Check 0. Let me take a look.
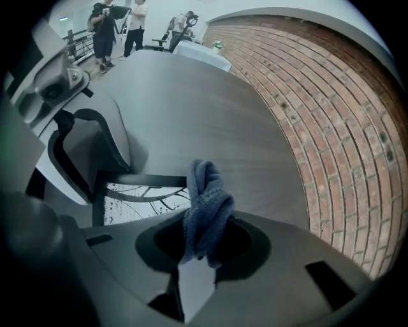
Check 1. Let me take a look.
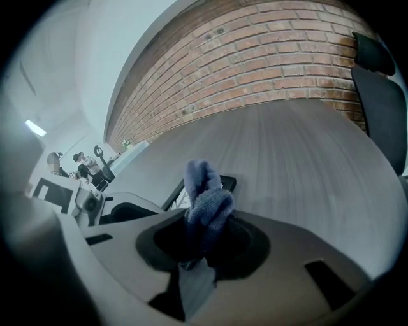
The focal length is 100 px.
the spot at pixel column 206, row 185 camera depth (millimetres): 111
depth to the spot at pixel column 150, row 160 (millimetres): 452
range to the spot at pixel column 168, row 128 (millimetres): 886
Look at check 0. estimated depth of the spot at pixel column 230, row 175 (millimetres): 182
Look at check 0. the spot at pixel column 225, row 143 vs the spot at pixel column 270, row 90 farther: spot at pixel column 270, row 90
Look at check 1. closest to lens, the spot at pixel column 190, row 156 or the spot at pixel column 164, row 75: spot at pixel column 190, row 156
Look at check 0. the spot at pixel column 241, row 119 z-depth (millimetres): 279
